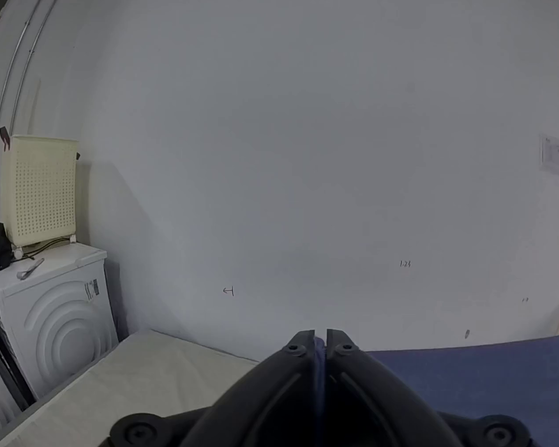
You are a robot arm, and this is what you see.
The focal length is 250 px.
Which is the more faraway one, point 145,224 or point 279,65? point 145,224
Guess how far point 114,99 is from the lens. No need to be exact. 102 cm
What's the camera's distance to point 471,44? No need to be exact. 61 cm
